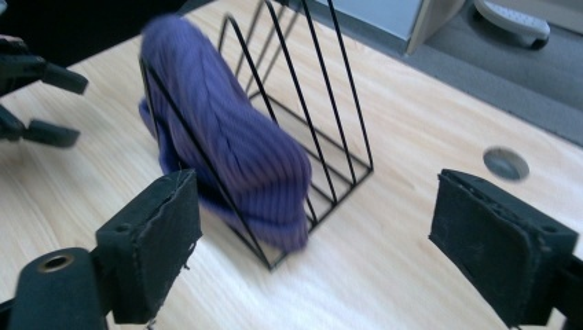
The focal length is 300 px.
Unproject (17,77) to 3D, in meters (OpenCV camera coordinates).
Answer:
(-0.276, -0.088, 0.300)

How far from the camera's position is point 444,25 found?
1573mm

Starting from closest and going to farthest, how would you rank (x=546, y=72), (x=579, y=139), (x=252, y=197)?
(x=252, y=197)
(x=579, y=139)
(x=546, y=72)

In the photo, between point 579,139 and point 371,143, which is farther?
point 579,139

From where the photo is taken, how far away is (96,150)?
0.35m

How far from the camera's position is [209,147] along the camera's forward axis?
0.18 meters

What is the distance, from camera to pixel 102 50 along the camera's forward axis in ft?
4.62

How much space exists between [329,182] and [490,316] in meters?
0.18

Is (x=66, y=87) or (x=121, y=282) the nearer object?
(x=121, y=282)

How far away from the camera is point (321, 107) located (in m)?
0.40

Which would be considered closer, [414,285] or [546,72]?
[414,285]

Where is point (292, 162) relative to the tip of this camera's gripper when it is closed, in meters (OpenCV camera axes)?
(-0.008, -0.008, 0.077)

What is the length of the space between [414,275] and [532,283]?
0.23 metres

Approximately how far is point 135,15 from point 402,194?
63.17 inches

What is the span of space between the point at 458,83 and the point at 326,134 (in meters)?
1.20

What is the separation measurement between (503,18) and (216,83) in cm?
176.7

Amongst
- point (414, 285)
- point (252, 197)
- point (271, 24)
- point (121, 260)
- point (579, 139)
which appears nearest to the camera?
point (121, 260)

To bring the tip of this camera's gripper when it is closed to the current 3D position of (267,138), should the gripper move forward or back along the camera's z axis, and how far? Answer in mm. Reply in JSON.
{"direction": "forward", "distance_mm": 64}

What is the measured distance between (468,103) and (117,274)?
1.478 ft

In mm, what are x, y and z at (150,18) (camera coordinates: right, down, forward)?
(-709, -738, 1499)

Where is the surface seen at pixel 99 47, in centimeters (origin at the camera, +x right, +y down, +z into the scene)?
(-89.7, -55.0, 139.0)

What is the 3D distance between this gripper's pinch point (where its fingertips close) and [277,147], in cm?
7.2

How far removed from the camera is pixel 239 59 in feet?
1.42

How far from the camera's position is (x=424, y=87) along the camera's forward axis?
42.2 centimetres

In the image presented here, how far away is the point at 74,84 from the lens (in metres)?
0.35

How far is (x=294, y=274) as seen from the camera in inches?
10.68

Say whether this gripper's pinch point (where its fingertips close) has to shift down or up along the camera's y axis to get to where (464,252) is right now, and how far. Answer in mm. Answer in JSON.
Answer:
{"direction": "down", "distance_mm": 18}
